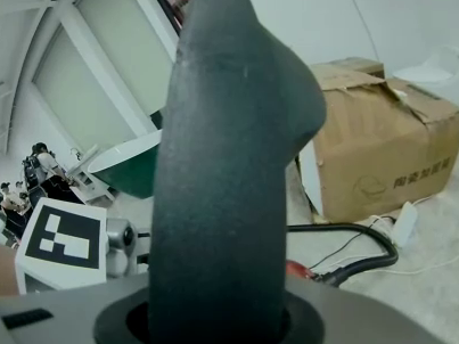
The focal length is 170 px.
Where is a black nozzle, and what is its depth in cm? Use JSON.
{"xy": [227, 157], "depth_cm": 5.3}
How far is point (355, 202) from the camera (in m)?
0.629
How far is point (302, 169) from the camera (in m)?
0.616
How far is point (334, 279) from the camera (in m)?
0.382
